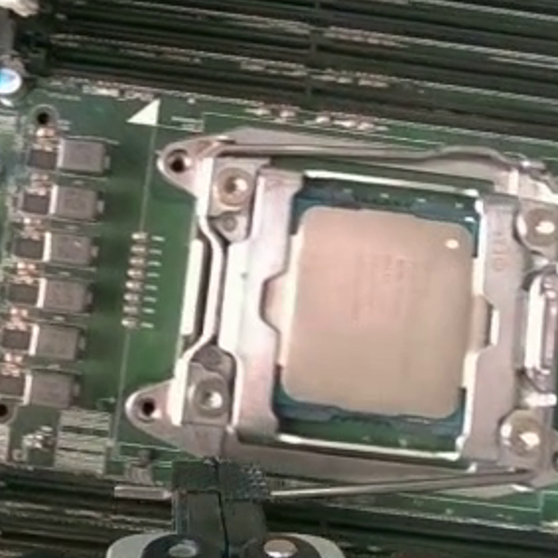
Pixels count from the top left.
(1) Estimate the cpu's real width, not how big it looks in the image. Round it. Reply in plain English.
Solution: It measures about 5 centimetres.
